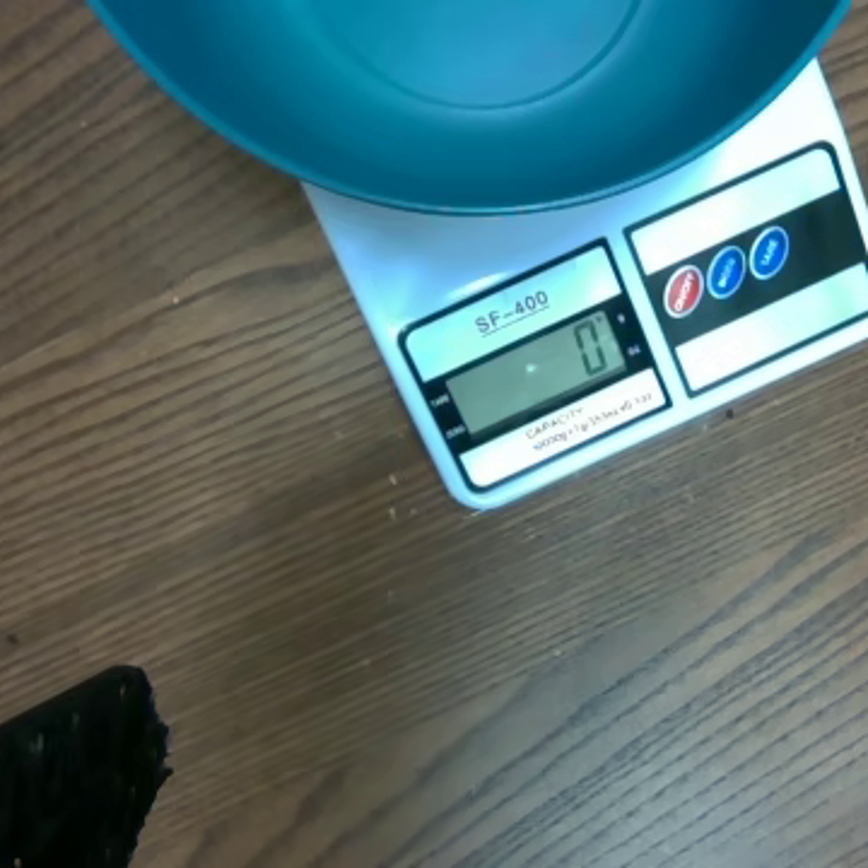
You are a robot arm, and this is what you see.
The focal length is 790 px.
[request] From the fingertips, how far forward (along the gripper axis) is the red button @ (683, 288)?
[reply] That'd be 0.160 m.
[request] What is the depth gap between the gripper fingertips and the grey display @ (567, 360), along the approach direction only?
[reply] 0.150 m.
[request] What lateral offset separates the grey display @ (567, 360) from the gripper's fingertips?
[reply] It's 0.007 m right.
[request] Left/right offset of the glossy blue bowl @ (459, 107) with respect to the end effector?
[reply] For the glossy blue bowl @ (459, 107): 0.022 m left.
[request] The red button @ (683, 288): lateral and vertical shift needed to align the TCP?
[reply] You'd go 0.042 m right and 0.009 m up.
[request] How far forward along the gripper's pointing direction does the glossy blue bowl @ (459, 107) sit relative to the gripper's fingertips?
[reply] About 0.152 m, forward only.
